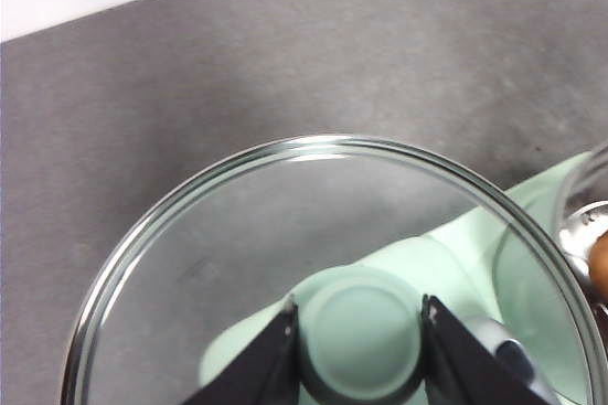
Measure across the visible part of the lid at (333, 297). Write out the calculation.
True size ≈ 14.8 cm
Opposite edges: (87, 297), (583, 297)
Apparent size = 583 - 87 = 496 px
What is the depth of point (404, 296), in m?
0.11
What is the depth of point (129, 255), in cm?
15.0
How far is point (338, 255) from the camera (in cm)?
38.4
